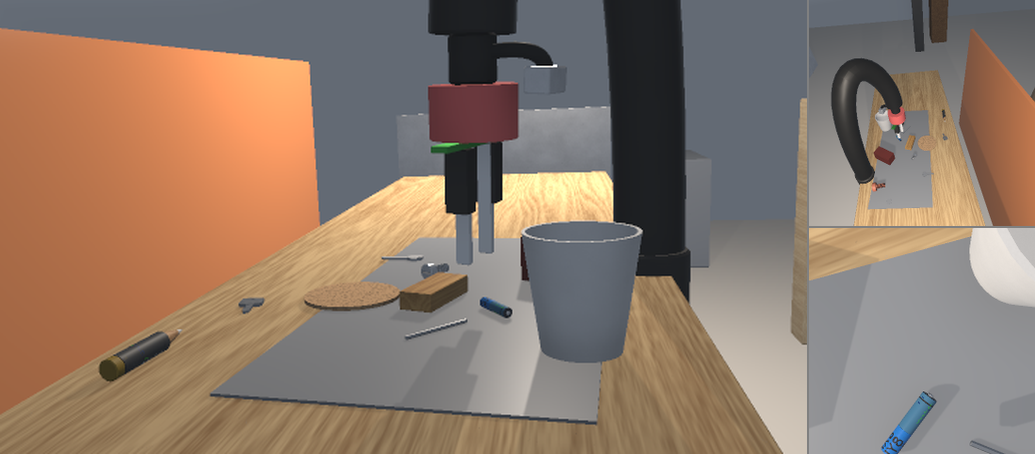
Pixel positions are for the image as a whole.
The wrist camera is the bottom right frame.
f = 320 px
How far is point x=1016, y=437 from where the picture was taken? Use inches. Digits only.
8.0
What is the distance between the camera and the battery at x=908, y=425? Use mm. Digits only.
190
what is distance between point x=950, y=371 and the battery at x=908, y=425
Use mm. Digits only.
42
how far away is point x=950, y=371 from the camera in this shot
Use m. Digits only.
0.201
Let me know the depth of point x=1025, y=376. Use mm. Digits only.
203
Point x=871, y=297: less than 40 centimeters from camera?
Yes.
